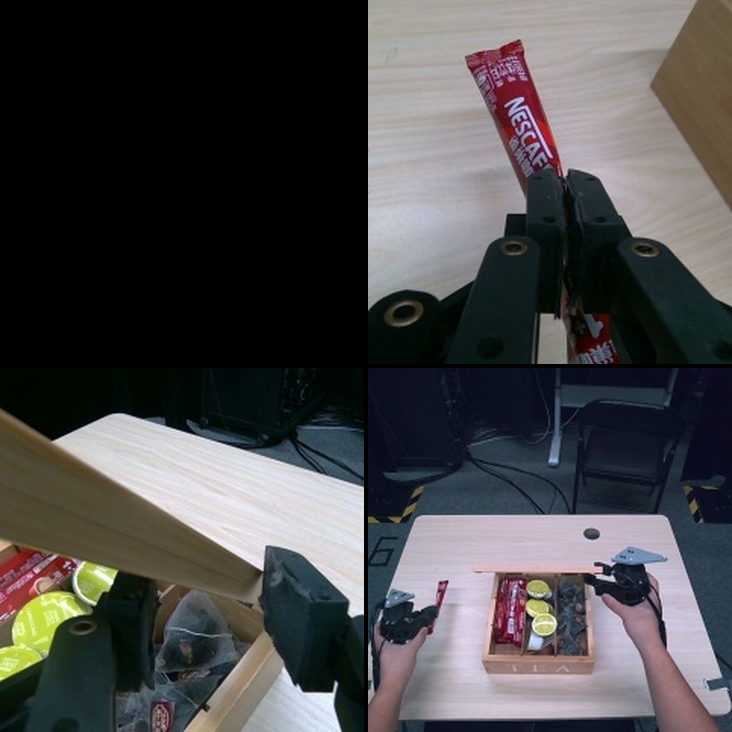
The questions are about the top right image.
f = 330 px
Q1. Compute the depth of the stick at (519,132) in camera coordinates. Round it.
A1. Seen from the camera, the stick at (519,132) lies at a depth of 0.13 m.

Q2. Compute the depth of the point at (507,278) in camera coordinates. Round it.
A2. Seen from the camera, the point at (507,278) lies at a depth of 0.06 m.

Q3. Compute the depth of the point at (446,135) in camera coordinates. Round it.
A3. Seen from the camera, the point at (446,135) lies at a depth of 0.19 m.

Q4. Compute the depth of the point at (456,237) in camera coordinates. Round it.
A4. Seen from the camera, the point at (456,237) lies at a depth of 0.16 m.

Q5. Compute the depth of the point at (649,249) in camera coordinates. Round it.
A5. Seen from the camera, the point at (649,249) lies at a depth of 0.07 m.

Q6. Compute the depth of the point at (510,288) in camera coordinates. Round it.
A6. Seen from the camera, the point at (510,288) lies at a depth of 0.06 m.

